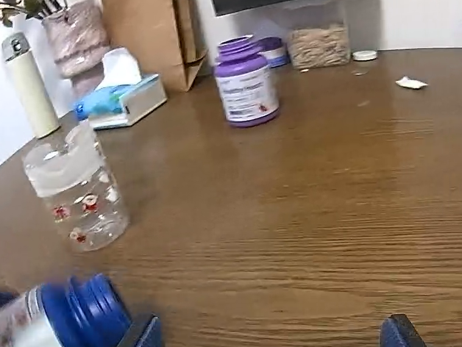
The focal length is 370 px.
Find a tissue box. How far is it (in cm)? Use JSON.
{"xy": [107, 108], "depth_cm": 53.0}
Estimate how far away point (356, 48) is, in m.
0.63
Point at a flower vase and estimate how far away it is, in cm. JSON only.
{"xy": [77, 33], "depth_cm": 60.5}
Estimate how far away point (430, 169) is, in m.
0.28
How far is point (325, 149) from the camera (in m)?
0.34
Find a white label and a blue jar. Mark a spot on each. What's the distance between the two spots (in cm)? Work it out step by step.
White label: at (249, 97), depth: about 39.8 cm
Blue jar: at (53, 328), depth: about 14.0 cm
Offset in the image plane: about 19.6 cm
Depth offset = 39.8 - 14.0 = 25.8 cm
Total distance = sqrt(offset in the image plane^2 + depth offset^2) = sqrt(19.6^2 + 25.8^2) = 32.4 cm
